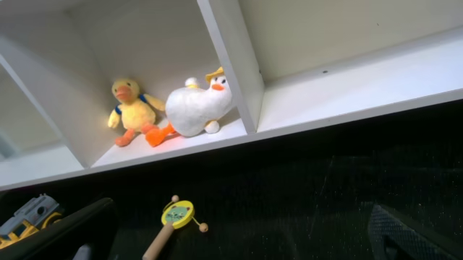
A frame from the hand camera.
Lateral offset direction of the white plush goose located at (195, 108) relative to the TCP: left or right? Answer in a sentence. To line up with the white plush goose located at (195, 108), the gripper must shift left.
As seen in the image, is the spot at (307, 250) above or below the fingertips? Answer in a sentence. In the image, the spot at (307, 250) is below the fingertips.
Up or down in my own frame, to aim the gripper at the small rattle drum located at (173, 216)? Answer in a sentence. In the gripper frame, the vertical direction toward the small rattle drum located at (173, 216) is down.
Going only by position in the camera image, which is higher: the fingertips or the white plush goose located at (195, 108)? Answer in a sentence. The white plush goose located at (195, 108) is higher in the camera image.
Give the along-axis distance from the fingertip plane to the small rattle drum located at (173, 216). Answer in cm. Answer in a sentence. The approach-axis offset between the TCP and the small rattle drum located at (173, 216) is 17.6 centimeters.
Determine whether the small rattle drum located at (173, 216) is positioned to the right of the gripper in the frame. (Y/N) N
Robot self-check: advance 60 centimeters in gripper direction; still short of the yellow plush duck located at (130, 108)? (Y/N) N
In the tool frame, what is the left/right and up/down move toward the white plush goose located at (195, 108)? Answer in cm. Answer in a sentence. In the gripper's frame, pointing the fingers straight at the white plush goose located at (195, 108) calls for a shift of 5.5 centimeters left and 5.9 centimeters down.
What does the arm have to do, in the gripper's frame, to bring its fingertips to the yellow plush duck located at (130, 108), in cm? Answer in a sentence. The fingertips will meet the yellow plush duck located at (130, 108) after a gripper-frame move of 20.1 centimeters left, 10.4 centimeters down and 35.0 centimeters forward.
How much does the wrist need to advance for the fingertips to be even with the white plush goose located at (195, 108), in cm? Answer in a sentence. The fingertips would draw level with the white plush goose located at (195, 108) after a forward move of 24.5 centimeters.
